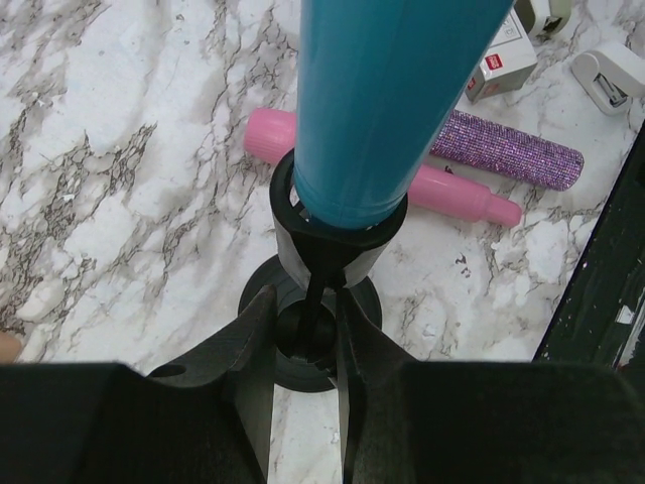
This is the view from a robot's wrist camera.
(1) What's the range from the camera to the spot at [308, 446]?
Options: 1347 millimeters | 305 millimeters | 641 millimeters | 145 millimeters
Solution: 305 millimeters
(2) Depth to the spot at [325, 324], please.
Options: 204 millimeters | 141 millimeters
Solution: 141 millimeters
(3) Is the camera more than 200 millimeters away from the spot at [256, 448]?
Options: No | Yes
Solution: No
